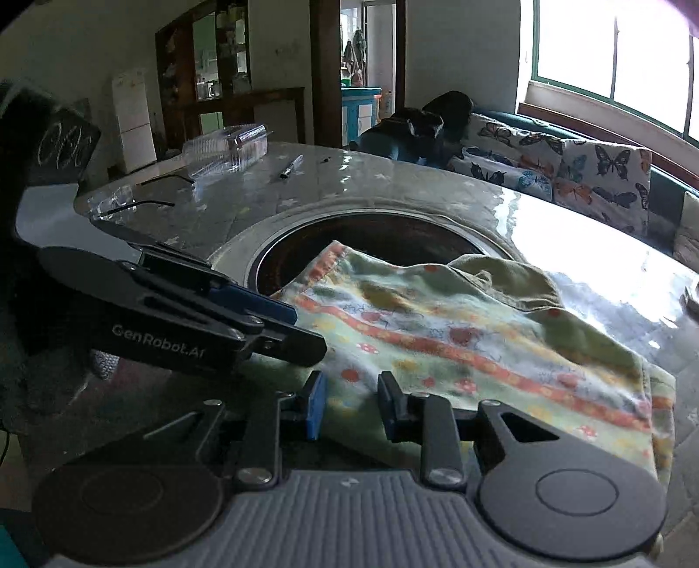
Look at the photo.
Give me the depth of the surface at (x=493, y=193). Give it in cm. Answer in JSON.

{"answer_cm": 46.4}

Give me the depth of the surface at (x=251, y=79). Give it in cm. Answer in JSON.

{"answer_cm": 251.6}

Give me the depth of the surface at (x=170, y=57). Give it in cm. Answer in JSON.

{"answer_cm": 298.1}

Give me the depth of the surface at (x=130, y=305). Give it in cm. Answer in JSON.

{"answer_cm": 8.6}

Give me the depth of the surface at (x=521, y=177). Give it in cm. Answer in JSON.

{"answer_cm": 140.8}

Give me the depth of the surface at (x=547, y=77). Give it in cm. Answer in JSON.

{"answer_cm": 174.7}

